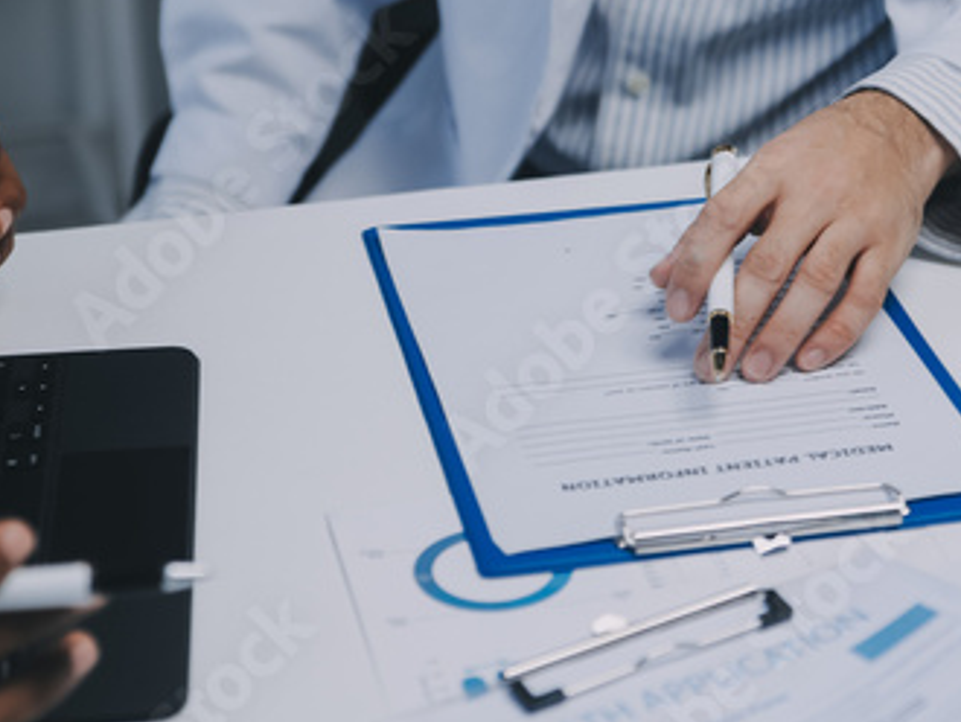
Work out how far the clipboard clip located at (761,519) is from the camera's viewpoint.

~955 mm

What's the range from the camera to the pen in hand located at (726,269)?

~1058 mm

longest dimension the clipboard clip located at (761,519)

~121 mm

